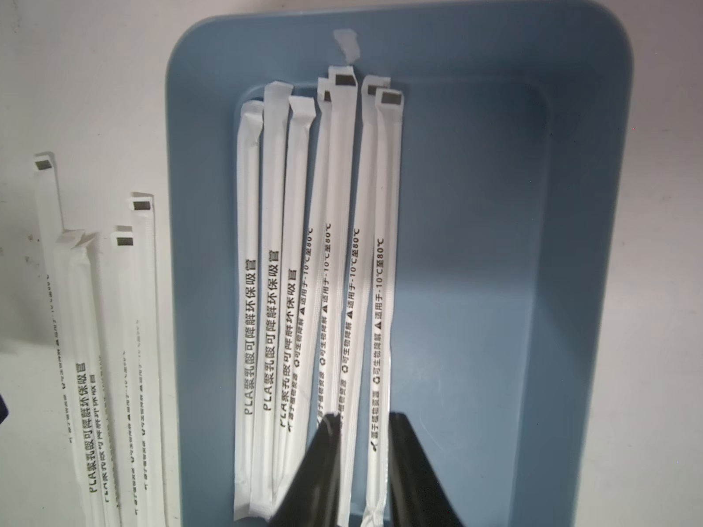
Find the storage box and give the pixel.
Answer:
(574, 273)

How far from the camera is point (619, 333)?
15.0 cm

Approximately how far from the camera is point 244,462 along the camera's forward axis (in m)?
0.190

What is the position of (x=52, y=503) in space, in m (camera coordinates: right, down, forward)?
(-0.216, 0.162, 0.217)

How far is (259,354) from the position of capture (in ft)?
0.585

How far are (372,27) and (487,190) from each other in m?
0.088

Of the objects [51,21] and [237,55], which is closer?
[237,55]

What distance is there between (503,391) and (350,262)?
10.6 cm

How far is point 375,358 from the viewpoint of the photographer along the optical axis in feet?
0.547

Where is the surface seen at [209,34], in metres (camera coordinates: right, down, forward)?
(-0.062, -0.094, 0.130)

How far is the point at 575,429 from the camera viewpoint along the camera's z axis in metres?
0.128

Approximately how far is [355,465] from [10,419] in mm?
248

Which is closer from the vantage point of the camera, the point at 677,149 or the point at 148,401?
the point at 677,149

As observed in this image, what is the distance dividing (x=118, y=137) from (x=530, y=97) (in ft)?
0.749

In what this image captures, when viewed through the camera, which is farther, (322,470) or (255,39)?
(255,39)

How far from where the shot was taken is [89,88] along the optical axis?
6.94 inches

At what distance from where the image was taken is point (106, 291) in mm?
190

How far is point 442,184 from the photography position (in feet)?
0.500
